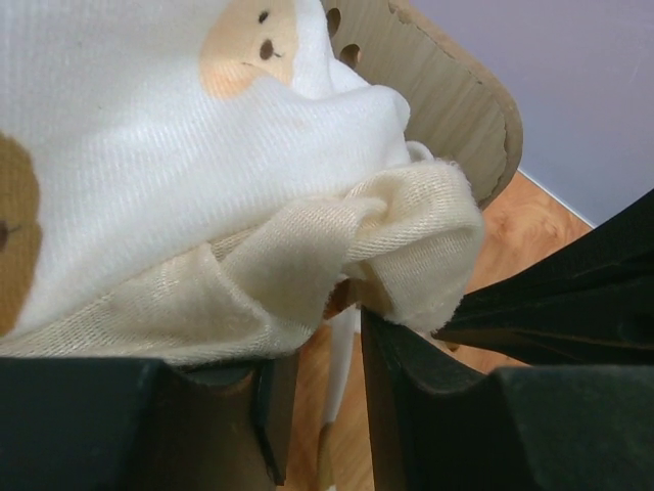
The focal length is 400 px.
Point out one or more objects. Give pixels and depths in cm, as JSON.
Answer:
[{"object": "white strap", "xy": [342, 378], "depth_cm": 21.8}]

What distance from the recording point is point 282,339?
0.079 m

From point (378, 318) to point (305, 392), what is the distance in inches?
4.51

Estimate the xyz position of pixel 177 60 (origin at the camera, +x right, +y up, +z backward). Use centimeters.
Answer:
(-3.2, 3.9, -8.2)

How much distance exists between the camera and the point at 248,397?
6.0cm

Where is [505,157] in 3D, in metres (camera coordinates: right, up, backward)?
(0.062, 0.033, -0.142)

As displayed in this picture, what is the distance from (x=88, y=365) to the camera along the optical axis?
0.113 feet

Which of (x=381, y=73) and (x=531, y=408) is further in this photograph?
(x=381, y=73)

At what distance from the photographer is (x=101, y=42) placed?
6.4 cm

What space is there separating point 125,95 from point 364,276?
0.060 m

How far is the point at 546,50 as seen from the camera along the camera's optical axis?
1.406ft

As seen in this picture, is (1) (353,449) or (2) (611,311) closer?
(2) (611,311)

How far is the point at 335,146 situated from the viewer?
0.091m

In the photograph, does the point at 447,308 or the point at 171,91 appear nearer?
the point at 171,91

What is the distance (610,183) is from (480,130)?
1.354 ft

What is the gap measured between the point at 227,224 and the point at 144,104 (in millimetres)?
28

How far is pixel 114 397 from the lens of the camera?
0.033 meters

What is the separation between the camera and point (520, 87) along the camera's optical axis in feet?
1.511
